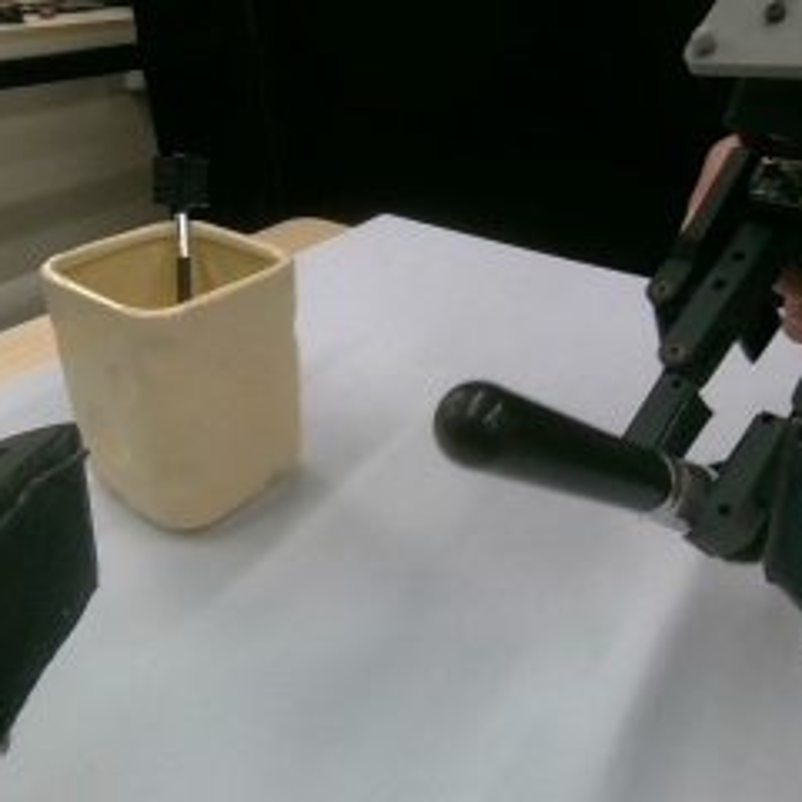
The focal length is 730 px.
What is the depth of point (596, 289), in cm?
54.3
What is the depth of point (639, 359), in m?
0.45
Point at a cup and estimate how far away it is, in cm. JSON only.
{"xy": [175, 385], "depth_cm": 26.9}
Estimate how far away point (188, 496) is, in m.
0.30
